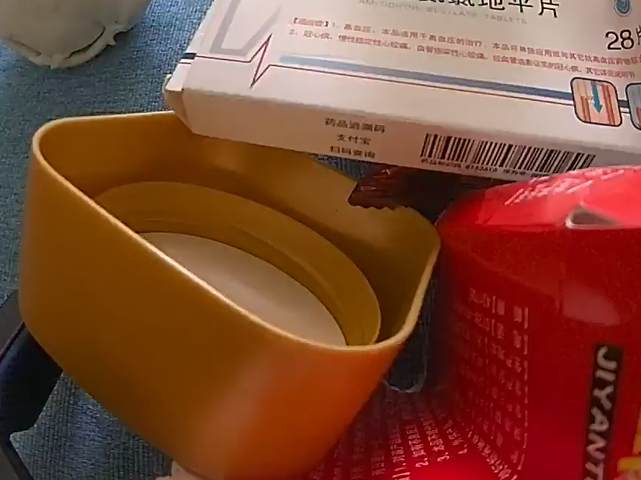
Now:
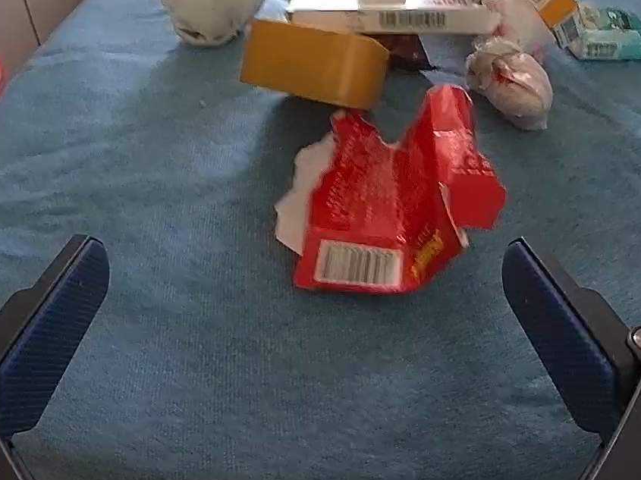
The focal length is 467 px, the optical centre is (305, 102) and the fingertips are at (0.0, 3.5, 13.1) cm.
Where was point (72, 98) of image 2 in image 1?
out of view
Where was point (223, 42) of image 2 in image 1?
[86, 59]
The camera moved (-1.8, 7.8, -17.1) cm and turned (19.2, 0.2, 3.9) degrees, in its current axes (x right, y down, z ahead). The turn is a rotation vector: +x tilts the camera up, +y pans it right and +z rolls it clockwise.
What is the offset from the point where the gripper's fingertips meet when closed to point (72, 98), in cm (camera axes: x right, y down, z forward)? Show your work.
Same point in image 1: out of view, so can't triangulate
Depth ≈ 26.8 cm
Right of the camera ≈ -14.7 cm
Down from the camera ≈ -0.3 cm
From the fingertips = (right, down, depth) - fingertips = (-14.7, -0.3, 26.8) - (0.0, 3.5, 13.1) = (-14.7, -3.8, 13.7) cm
Would closing now pinch that exact spot? no
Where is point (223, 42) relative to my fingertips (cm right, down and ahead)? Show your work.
Same point in image 1: (86, 59)
Lens distortion: noticeable, but triangulation still works here
Corrected for the turn = (86, 59) rotated by (-19.2, -0.2, -3.9) degrees = (80, 234)
Shift in y = 234 - 42 = 192 px
Pixels from centre = 234 - 102 = 132 px
Depth = (focal length * move down - pixels from centre * move ahead) / shift = (467 * 7.8 - 132 * (-17.1)) / 192 = (3642.6 - (-2257.2)) / 192 = 5899.8 / 192 = 30.7 cm
Right of the camera = (x - centre x) * depth / focal length = (223 - 305) * 30.7 / 467 = -5.4 cm
Down from the camera = (y - centre y) * depth / focal length = (42 - 102) * 30.7 / 467 = -3.9 cm
From the fingertips = (right, down, depth) - fingertips = (-5.4, -3.9, 30.7) - (0.0, 3.5, 13.1) = (-5.4, -7.4, 17.6) cm
Would closing now pinch that exact spot? no
